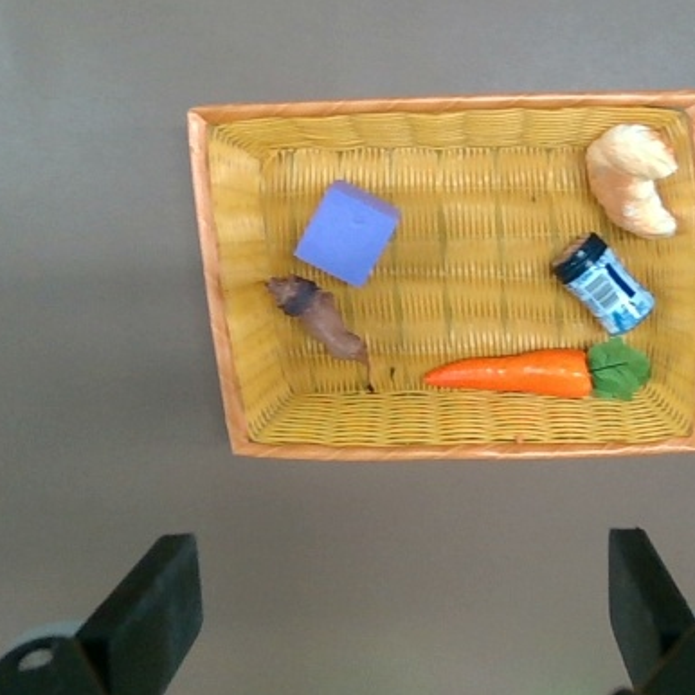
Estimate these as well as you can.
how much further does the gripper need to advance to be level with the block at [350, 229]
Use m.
0.383 m
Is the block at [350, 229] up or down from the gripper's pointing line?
up
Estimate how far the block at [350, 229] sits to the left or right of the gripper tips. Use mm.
left: 64 mm
